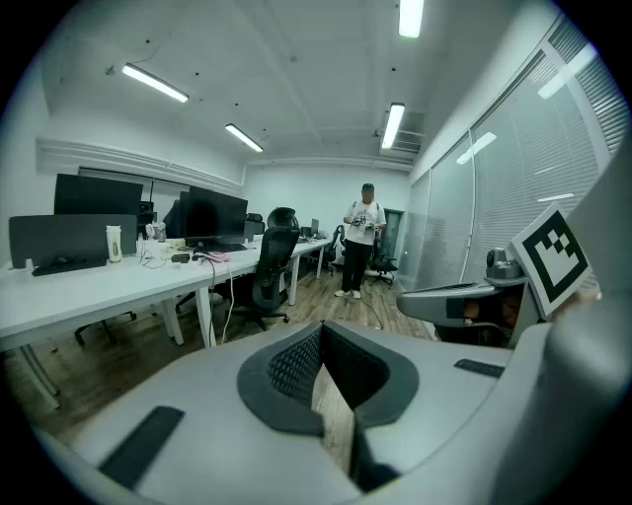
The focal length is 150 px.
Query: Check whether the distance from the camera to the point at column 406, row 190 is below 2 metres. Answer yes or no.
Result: No
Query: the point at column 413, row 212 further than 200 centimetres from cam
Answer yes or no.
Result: Yes
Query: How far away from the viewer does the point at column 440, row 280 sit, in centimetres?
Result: Approx. 156.6 centimetres
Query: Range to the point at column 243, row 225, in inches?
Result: Approx. 53.9 inches
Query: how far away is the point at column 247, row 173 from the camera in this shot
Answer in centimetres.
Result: Approx. 423.9 centimetres
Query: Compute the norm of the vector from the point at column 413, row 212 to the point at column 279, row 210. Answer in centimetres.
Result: Approx. 310.8 centimetres
